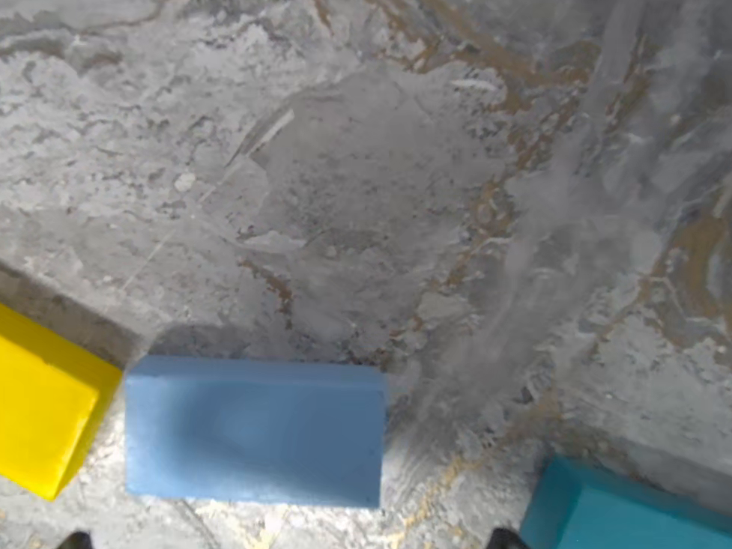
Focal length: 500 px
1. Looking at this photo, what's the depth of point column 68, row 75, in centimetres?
11.3 centimetres.
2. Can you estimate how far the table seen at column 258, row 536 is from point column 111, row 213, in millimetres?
87 millimetres.
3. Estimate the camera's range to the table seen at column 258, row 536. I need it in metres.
0.131 metres.
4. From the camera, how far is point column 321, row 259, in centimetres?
12.5 centimetres.
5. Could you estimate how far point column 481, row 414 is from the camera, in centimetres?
13.3 centimetres.
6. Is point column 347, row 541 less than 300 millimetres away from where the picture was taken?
Yes.
